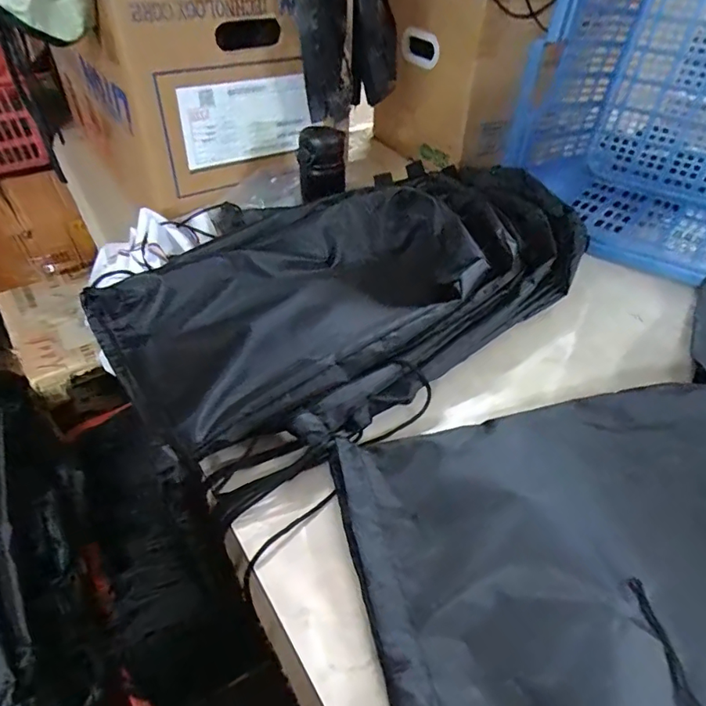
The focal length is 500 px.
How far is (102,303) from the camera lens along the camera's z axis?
0.532 meters

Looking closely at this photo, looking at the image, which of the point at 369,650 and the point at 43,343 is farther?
the point at 43,343

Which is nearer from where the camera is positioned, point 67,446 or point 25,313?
point 67,446

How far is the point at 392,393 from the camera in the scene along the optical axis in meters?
0.479

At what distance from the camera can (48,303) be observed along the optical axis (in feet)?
3.339

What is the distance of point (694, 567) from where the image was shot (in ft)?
1.195

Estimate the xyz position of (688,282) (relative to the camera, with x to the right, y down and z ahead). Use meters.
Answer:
(0.443, -0.092, 0.666)

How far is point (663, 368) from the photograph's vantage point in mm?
566

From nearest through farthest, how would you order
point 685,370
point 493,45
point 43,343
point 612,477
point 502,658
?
point 502,658 → point 612,477 → point 685,370 → point 493,45 → point 43,343

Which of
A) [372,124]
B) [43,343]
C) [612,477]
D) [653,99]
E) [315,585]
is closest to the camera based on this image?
[315,585]

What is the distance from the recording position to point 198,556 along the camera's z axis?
752 millimetres

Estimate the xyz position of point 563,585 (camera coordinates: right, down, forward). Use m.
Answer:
(0.154, 0.170, 0.370)

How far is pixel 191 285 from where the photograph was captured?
54.2 cm

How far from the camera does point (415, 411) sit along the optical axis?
19.61 inches

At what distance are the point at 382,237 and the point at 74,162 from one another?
0.722m

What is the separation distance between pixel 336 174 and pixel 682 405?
0.495 m

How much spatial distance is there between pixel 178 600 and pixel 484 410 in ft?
1.720

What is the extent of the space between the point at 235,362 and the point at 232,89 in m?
0.381

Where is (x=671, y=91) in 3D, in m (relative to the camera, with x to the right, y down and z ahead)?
(0.519, -0.426, 0.822)

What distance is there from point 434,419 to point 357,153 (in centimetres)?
67.7

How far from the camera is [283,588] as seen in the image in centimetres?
37.5

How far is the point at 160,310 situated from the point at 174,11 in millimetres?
325

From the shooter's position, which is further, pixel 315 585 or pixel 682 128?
pixel 682 128
